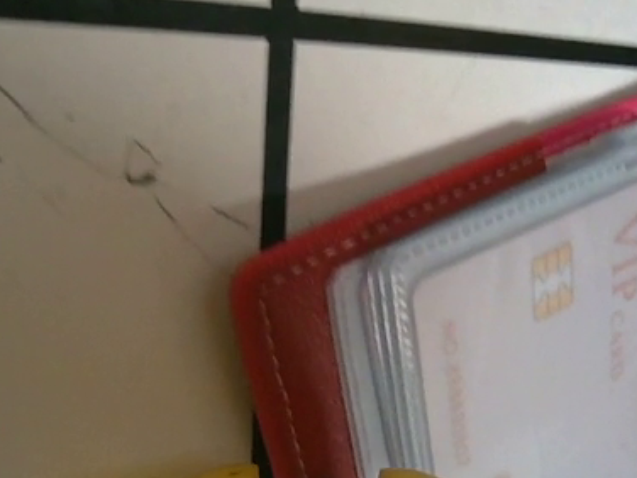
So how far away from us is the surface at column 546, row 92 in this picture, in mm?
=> Around 112 millimeters.
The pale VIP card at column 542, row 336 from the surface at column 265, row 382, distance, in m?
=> Around 0.046 meters.
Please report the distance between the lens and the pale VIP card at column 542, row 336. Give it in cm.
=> Around 10.8 centimeters.
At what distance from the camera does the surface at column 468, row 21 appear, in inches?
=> Around 3.9 inches.
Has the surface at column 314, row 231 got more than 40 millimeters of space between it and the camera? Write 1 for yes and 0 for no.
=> 1
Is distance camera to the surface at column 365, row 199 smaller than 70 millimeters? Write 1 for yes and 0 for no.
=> 0
